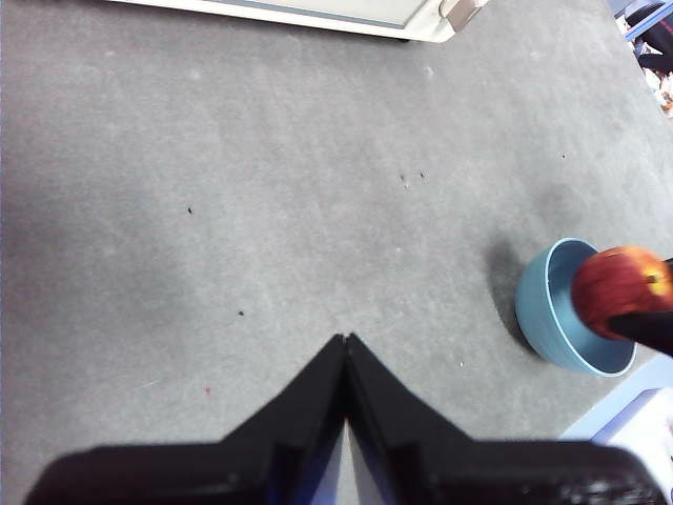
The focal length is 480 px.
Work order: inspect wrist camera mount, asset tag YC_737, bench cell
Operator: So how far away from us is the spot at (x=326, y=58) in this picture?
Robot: 42.0 cm
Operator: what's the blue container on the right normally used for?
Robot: Holding food or small items
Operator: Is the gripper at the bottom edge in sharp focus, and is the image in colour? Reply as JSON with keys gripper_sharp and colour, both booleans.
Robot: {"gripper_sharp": false, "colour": true}
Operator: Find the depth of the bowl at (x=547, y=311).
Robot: 37.8 cm
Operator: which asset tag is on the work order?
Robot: YC_737
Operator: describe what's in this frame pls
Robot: A wrist or gripper camera looks down at a mostly clear grey surface, with a red apple at a blue bowl on the right, part of a white object at the top and dark gripper parts at the bottom.
